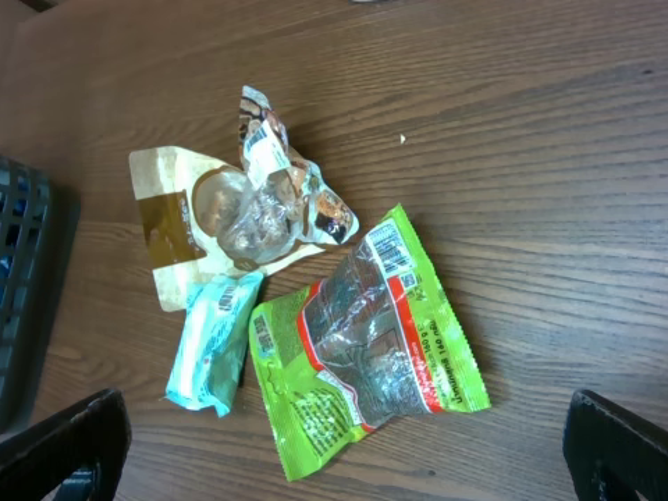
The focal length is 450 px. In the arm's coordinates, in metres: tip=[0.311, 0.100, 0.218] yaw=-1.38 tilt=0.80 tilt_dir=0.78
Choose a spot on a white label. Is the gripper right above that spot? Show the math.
White label: at (383, 237)
Spot straight below the gripper: (521, 369)
Gap right in the picture ≈ -0.082 m
Gap up in the picture ≈ 0.090 m
Picture right, in the arm's axes = (cos(yaw), sin(yaw)) = (cos(-1.38), sin(-1.38)) = (0.190, -0.982)
Picture up, in the arm's axes = (-sin(yaw), cos(yaw)) = (0.982, 0.190)
Move = gap right * picture right + gap up * picture up = -0.082 * (0.190, -0.982) + 0.090 * (0.982, 0.190) = (0.073, 0.098) m
Target = tip + move = (0.311, 0.100) + (0.073, 0.098) = (0.384, 0.198) m
Length of the move = sqrt(0.073^2 + 0.098^2) = 0.122 m
Lined up (within 0.02 m)? 0.122 >= 0.02, so no
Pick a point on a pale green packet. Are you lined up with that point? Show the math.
Pale green packet: at (206, 368)
Spot straight below the gripper: (521, 369)
Gap right in the picture ≈ -0.247 m
Gap up in the picture ≈ -0.005 m
Picture right, in the arm's axes = (cos(yaw), sin(yaw)) = (cos(-1.38), sin(-1.38)) = (0.190, -0.982)
Picture up, in the arm's axes = (-sin(yaw), cos(yaw)) = (0.982, 0.190)
Move = gap right * picture right + gap up * picture up = -0.247 * (0.190, -0.982) + (-0.005) * (0.982, 0.190) = (-0.052, 0.242) m
Target = tip + move = (0.311, 0.100) + (-0.052, 0.242) = (0.259, 0.342) m
Length of the move = sqrt((-0.052)^2 + 0.242^2) = 0.248 m
Lined up (within 0.02 m)? 0.248 >= 0.02, so no
